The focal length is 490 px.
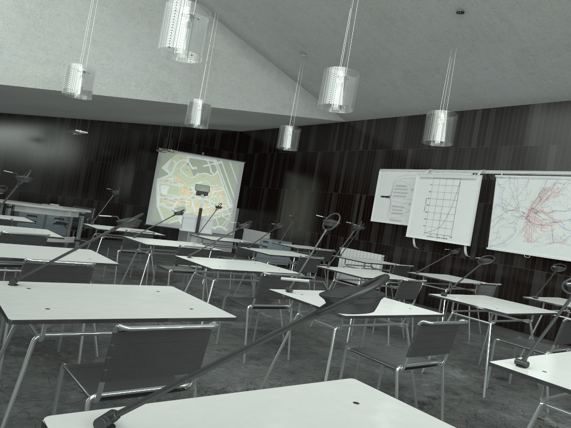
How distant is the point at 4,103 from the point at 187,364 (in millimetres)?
8404

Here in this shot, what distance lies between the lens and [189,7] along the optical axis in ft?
12.2

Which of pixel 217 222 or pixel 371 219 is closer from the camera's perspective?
pixel 371 219

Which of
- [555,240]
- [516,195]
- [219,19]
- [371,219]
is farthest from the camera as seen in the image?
[371,219]

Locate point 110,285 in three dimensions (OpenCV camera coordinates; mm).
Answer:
(-887, 361, 2509)

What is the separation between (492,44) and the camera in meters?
6.32

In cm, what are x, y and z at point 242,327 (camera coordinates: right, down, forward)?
(-41, 111, 479)

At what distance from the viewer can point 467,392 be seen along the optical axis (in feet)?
12.4

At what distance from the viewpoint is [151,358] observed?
1.76 metres

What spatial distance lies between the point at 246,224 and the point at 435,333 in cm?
214

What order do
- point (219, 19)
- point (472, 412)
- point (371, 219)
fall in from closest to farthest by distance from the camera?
point (472, 412)
point (219, 19)
point (371, 219)

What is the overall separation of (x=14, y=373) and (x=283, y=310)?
3.50m

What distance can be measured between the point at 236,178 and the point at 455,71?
603cm

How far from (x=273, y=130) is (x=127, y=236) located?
23.8 feet

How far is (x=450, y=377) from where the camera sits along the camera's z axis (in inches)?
163

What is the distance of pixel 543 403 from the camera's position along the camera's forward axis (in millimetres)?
1973

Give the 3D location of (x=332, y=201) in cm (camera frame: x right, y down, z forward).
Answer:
(97, -26, 1018)

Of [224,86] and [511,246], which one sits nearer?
[511,246]

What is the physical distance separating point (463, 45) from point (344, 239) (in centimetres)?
437

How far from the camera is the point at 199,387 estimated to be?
10.2 ft

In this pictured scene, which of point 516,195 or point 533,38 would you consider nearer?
point 533,38

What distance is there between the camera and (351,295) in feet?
2.71

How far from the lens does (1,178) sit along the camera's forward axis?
10.1 m
